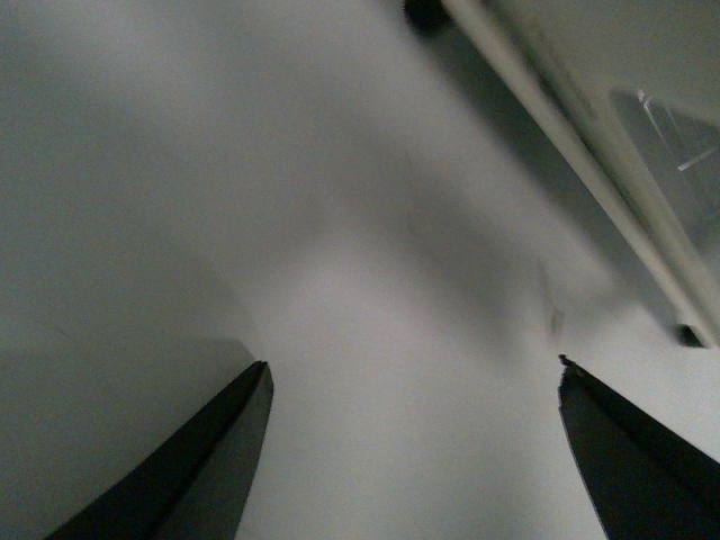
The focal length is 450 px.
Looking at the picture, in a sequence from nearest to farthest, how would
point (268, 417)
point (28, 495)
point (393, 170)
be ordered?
point (28, 495), point (268, 417), point (393, 170)

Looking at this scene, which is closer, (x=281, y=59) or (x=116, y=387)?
(x=116, y=387)

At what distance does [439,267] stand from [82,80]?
3.79 inches

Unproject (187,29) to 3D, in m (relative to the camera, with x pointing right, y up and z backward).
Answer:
(-0.037, 0.053, -0.095)

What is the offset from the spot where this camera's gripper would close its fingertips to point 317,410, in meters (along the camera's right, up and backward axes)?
(-0.019, -0.010, -0.003)

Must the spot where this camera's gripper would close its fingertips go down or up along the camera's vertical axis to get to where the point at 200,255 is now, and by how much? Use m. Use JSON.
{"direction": "up", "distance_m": 0.026}

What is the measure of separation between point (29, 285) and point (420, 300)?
3.54 inches

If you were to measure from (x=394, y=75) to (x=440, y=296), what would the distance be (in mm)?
65

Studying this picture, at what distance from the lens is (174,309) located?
0.089 meters

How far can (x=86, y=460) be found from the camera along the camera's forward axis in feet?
0.253

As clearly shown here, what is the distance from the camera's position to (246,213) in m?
0.100

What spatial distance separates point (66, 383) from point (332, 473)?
0.192 ft

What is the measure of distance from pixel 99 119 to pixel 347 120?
0.192 feet

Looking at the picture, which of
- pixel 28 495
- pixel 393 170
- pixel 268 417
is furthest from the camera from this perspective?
pixel 393 170

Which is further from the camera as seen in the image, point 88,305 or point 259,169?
point 259,169

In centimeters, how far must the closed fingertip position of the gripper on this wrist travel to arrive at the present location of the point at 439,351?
3.1

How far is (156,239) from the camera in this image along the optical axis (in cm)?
8.9

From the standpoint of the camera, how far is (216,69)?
0.323 ft

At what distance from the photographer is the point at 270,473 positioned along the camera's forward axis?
0.312 ft

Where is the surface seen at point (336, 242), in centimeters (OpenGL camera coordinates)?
(-0.6, 0.9, -11.4)

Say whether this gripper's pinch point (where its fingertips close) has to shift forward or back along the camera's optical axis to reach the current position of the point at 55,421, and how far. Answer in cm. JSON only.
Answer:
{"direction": "back", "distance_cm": 2.5}

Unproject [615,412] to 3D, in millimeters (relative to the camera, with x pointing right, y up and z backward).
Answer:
(47, -25, -82)

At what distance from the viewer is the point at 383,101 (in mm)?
126

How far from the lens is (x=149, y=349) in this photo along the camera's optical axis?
8.5 centimetres

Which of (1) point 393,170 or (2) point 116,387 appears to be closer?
(2) point 116,387

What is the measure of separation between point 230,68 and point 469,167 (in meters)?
0.077

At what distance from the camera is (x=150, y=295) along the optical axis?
0.087 meters
